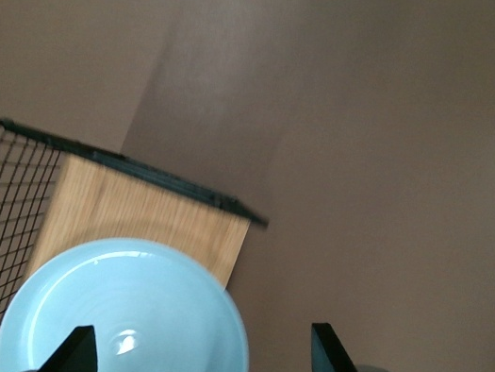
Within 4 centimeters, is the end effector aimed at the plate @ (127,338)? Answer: No
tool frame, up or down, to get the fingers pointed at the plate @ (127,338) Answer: Down
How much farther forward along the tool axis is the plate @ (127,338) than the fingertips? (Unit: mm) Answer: About 99 millimeters
